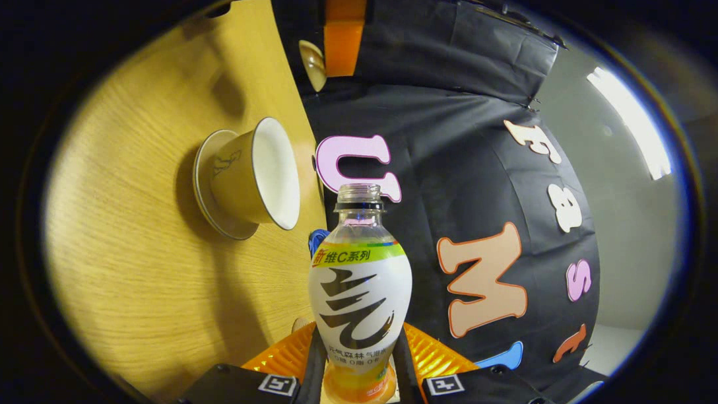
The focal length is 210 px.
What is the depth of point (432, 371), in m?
0.07
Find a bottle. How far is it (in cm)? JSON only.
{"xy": [359, 272], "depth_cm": 9.6}
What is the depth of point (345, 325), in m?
0.10
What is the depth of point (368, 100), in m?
0.73
